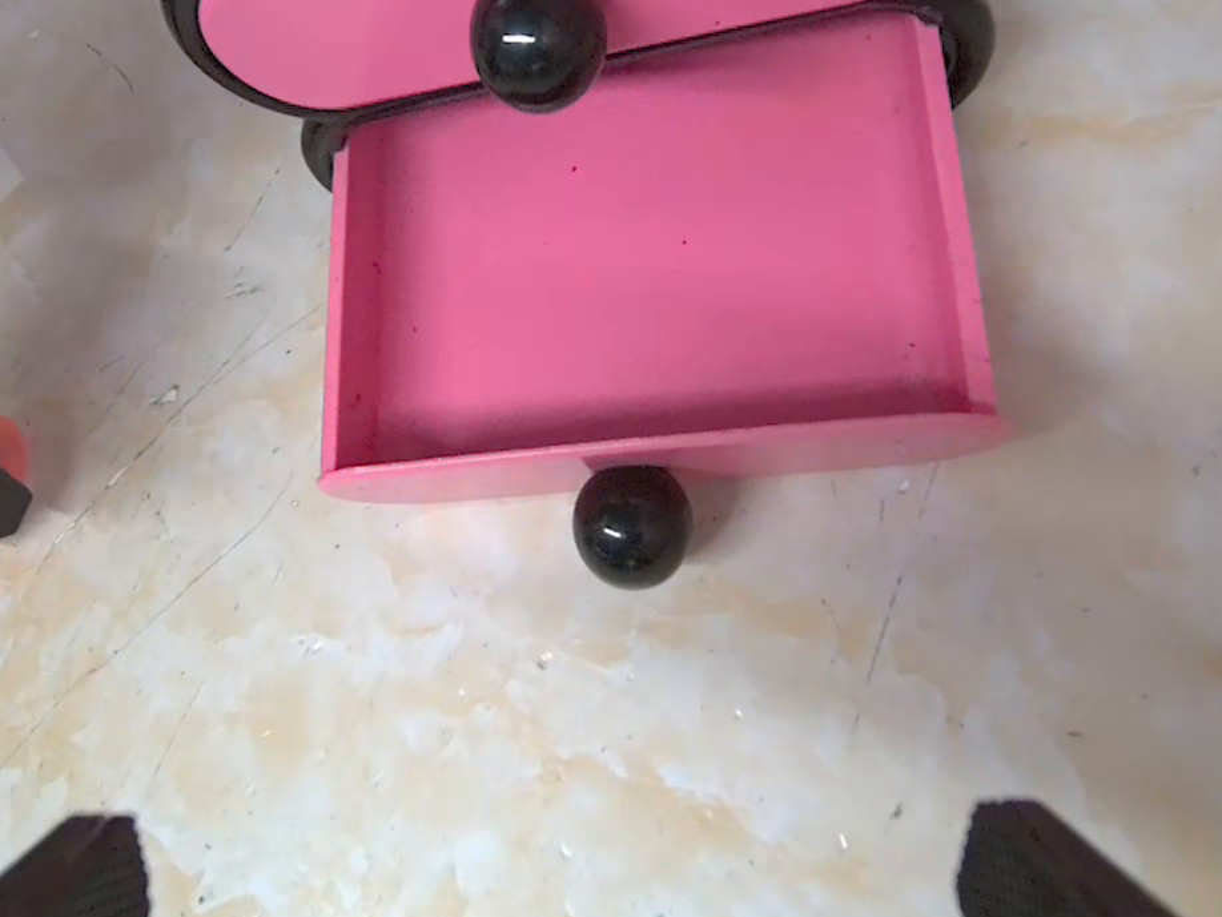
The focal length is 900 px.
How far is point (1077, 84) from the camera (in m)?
0.257
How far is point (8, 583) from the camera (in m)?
0.332
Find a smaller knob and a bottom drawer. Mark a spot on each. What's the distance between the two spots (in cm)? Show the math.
Smaller knob: at (537, 20), depth ≈ 19.4 cm
Bottom drawer: at (670, 274), depth ≈ 26.7 cm
Difference across the image ≈ 5.9 cm
Depth difference = 26.7 - 19.4 = 7.3 cm
Straight-line distance = √(difference across the image² + depth difference²) = √(5.9² + 7.3²) = 9.4 cm
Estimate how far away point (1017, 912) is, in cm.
9.0
